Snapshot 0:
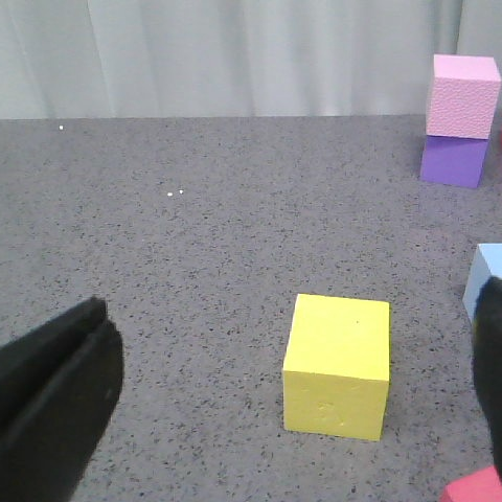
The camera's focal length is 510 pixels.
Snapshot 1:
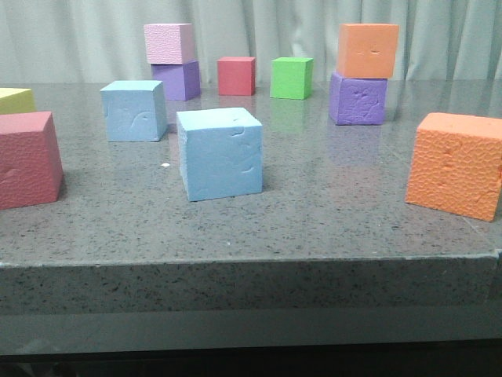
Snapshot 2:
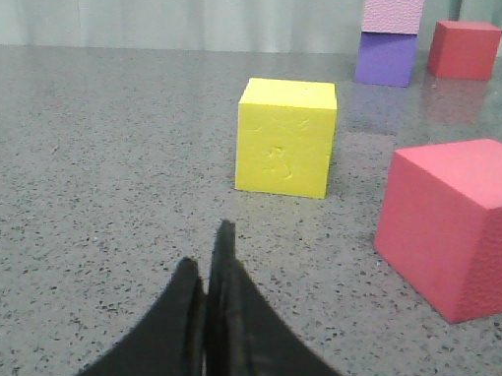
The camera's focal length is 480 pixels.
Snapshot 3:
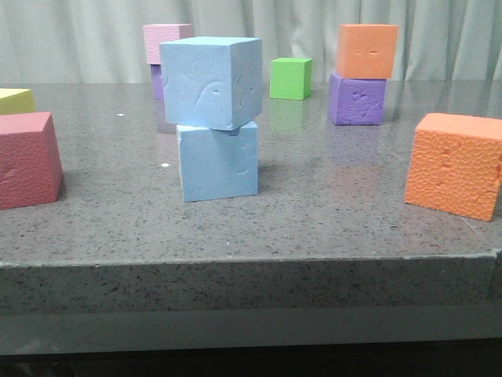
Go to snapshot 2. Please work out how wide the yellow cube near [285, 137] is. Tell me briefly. The width of the yellow cube near [285, 137] is 6.1 cm.
